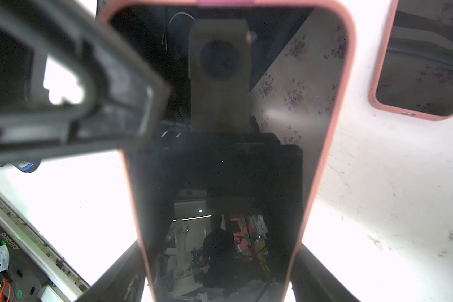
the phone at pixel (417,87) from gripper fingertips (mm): 259
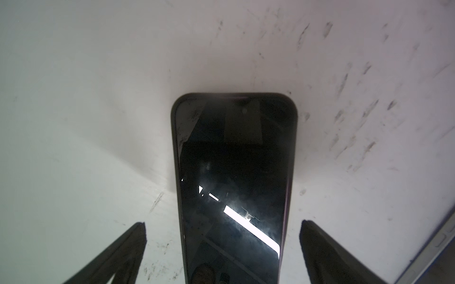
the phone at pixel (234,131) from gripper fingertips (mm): 56
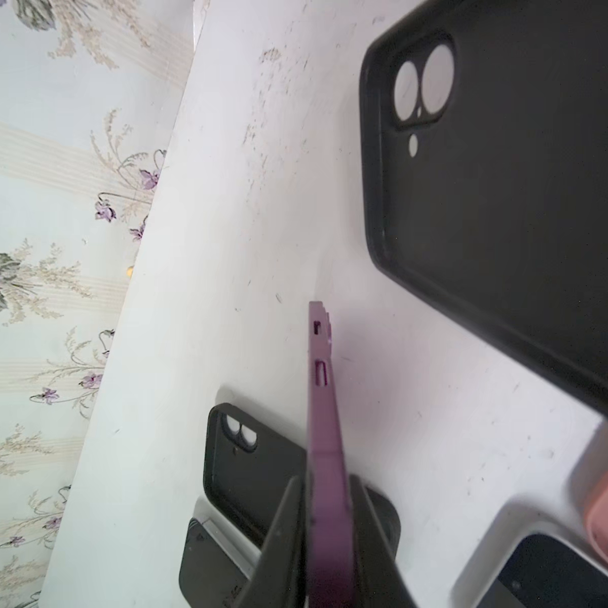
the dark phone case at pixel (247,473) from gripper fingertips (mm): 172
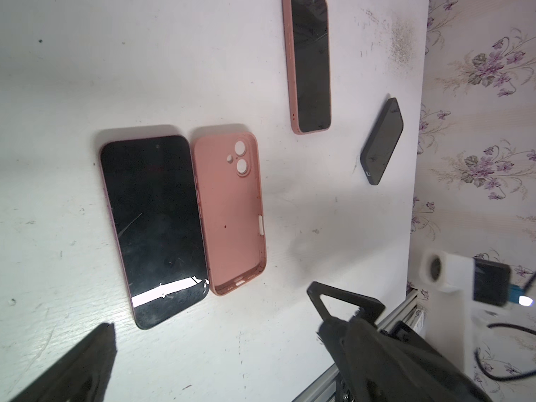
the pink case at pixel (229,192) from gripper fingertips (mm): 162
